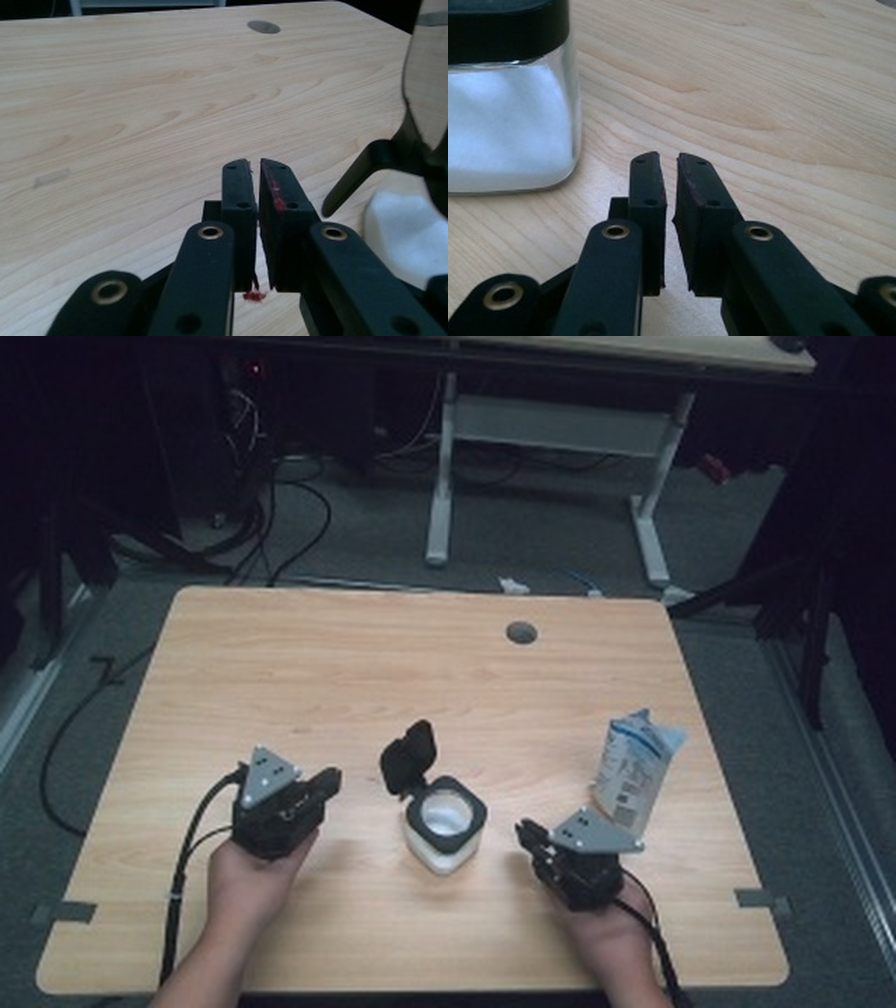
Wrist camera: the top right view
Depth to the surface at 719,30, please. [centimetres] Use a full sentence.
The camera sees the surface at 719,30 at a depth of 25.3 cm.
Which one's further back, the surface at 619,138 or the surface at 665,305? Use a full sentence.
Comparing how far the surface at 619,138 and the surface at 665,305 are from the camera, the farther is the surface at 619,138.
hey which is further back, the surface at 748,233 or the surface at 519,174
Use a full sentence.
In terms of distance to the camera, between the surface at 748,233 and the surface at 519,174 the larger belongs to the surface at 519,174.
